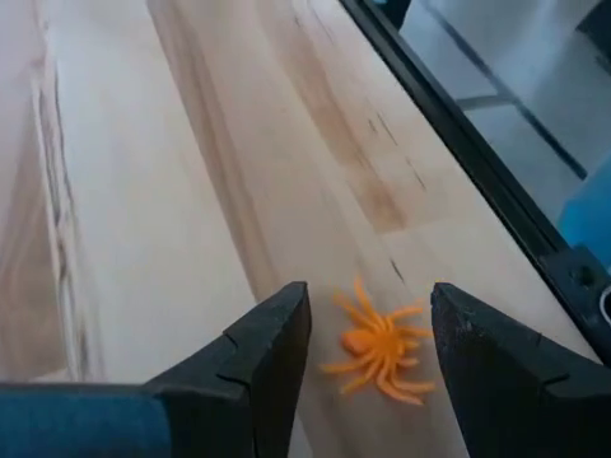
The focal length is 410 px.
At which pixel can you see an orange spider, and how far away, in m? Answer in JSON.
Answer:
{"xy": [374, 356], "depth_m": 0.104}

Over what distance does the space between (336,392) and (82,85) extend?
11.9cm

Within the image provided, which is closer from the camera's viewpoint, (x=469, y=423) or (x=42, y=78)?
(x=469, y=423)

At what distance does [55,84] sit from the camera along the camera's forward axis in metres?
0.132

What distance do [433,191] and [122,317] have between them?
0.335ft

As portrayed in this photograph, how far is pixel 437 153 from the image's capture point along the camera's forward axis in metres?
0.152

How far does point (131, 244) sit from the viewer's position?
4.24 inches

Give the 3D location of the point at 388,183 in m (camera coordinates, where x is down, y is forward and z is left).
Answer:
(-0.015, 0.138, -0.028)

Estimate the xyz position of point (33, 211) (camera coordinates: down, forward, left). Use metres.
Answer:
(-0.004, 0.108, 0.068)

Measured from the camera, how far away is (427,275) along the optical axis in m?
0.121

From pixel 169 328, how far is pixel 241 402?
0.165 feet

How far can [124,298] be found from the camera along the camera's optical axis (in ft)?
0.328

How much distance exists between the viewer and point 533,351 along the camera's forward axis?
0.066m

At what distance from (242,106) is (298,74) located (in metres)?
0.030

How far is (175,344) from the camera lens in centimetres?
9.6

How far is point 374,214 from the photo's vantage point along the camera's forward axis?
13.0 centimetres

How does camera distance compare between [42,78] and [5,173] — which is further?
[42,78]

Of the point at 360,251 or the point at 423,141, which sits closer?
the point at 360,251
